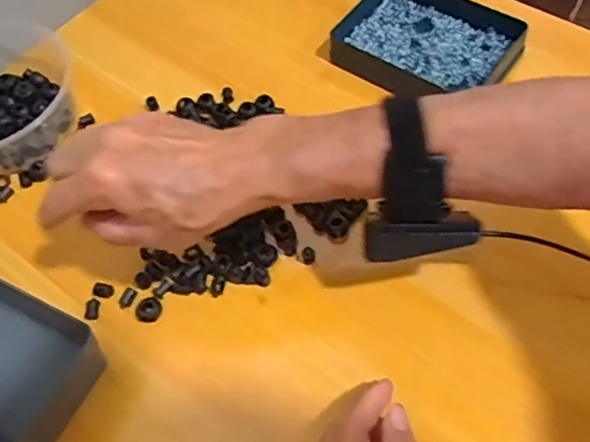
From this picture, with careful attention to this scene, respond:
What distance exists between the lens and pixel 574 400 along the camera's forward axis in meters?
0.36

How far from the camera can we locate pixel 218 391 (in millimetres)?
400

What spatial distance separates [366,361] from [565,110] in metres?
0.20

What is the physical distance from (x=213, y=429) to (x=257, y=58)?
0.34m

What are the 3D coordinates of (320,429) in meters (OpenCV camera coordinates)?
(0.017, 0.133, 0.378)

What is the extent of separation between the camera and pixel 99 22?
1.926 feet

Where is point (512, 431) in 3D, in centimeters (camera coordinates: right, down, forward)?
(13.7, 13.2, 36.2)

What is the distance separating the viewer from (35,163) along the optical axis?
1.677 feet

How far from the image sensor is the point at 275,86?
1.741ft

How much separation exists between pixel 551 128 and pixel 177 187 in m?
0.20

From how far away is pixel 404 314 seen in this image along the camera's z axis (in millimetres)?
403

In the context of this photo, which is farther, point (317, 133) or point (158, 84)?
point (158, 84)

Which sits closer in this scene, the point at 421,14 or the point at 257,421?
the point at 257,421

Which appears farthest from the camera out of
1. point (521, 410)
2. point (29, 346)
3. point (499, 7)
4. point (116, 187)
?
point (499, 7)

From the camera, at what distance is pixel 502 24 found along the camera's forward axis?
1.664ft

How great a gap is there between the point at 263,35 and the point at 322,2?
0.220 feet

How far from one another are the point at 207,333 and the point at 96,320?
0.276ft

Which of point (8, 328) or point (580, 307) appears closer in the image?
point (580, 307)

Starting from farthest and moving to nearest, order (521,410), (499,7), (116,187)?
(499,7) → (521,410) → (116,187)

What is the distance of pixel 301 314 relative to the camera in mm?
417

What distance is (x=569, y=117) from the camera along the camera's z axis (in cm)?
28.2

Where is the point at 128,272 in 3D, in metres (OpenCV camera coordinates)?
(-0.124, 0.038, 0.449)

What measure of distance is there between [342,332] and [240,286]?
0.08 metres
